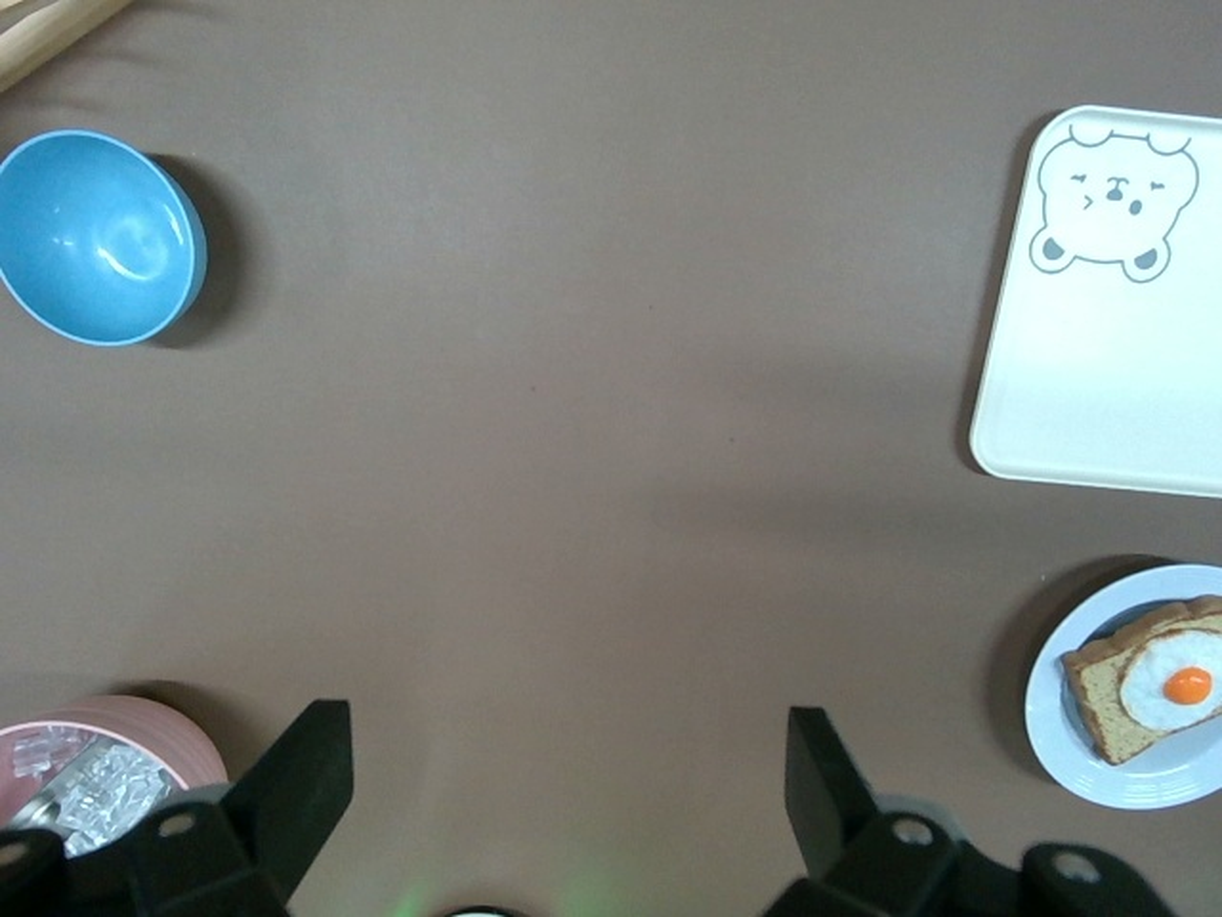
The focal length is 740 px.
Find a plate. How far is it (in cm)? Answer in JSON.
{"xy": [1100, 392], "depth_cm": 56.1}
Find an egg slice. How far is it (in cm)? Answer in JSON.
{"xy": [1173, 679], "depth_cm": 56.8}
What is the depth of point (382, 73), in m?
0.506
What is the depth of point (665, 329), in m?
0.550
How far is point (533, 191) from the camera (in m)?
0.525
